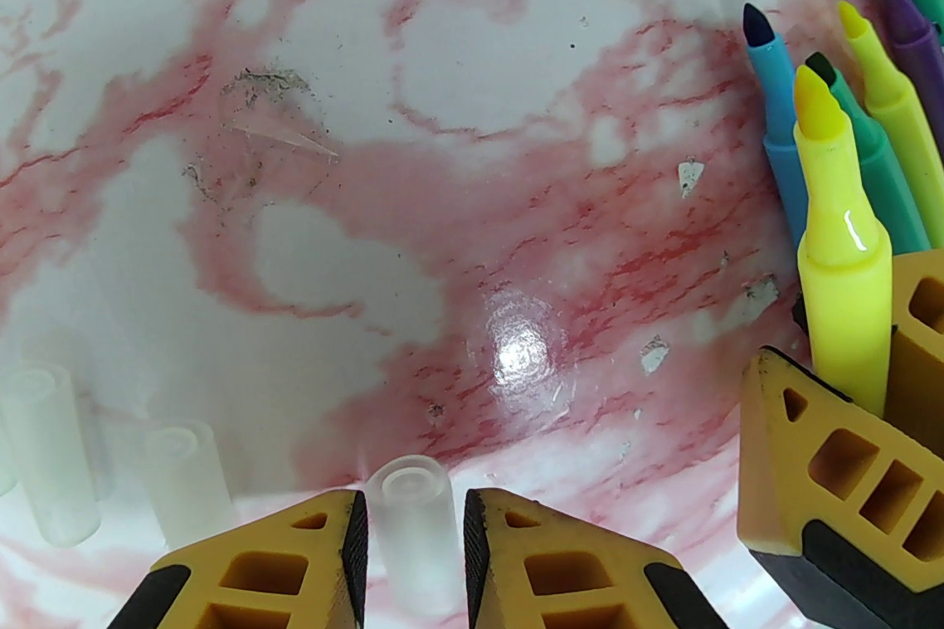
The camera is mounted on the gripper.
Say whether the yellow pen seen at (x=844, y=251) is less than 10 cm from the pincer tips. Yes.
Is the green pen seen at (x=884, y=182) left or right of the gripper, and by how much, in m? Right: 0.112 m.
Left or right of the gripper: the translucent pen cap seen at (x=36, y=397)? Left.
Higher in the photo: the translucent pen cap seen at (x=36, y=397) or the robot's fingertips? The translucent pen cap seen at (x=36, y=397).
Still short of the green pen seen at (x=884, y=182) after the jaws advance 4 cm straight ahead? No.
